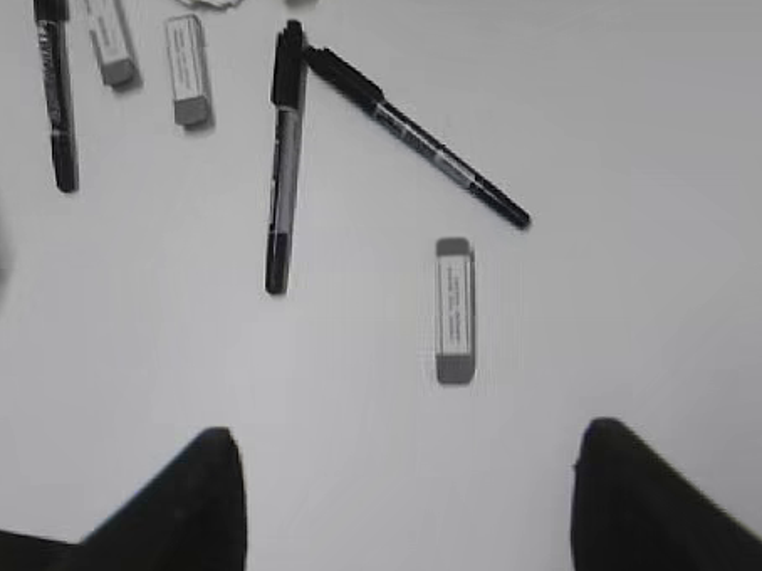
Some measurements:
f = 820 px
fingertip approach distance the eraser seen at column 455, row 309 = 23.4cm
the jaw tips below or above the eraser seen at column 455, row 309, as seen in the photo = below
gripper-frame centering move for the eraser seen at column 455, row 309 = 2.4cm to the right and 7.8cm down
